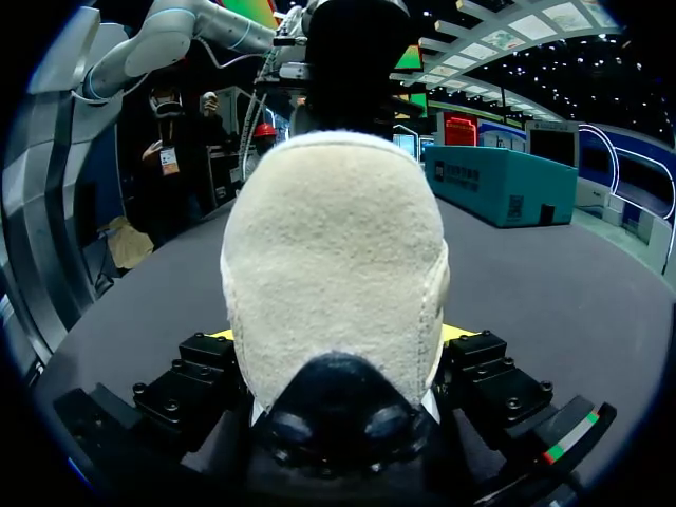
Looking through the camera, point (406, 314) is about 0.055 m away.
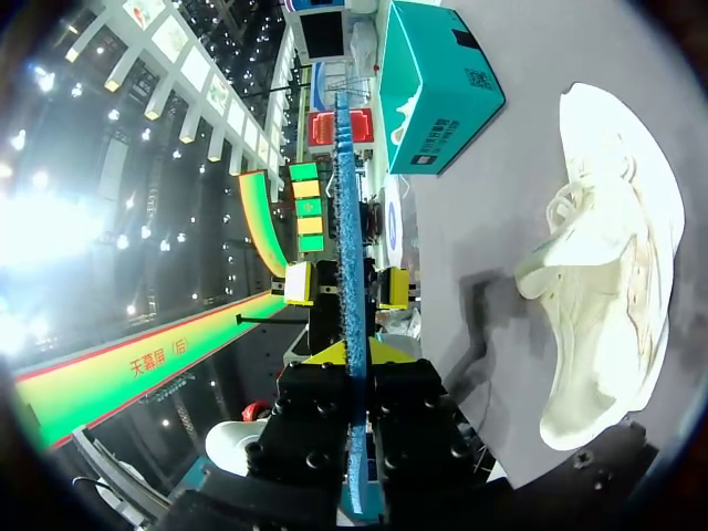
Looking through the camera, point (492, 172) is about 0.339 m away.
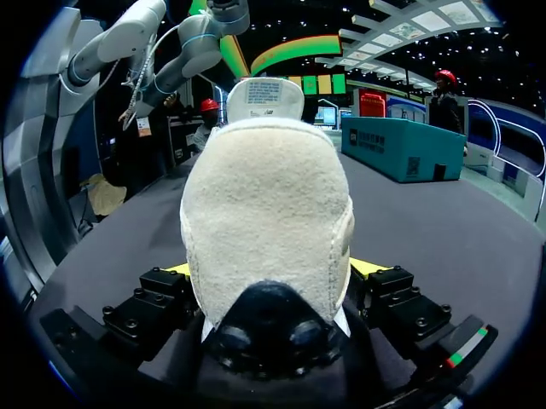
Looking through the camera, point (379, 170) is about 0.419 m away.
